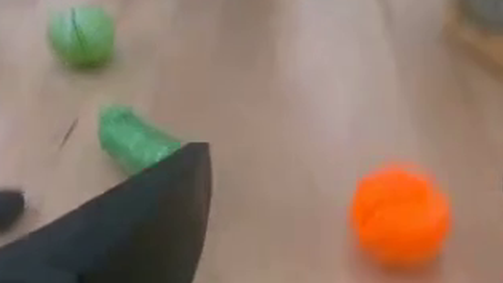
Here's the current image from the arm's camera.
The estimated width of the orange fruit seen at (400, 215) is 5 cm.
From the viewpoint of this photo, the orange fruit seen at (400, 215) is 26 cm away.
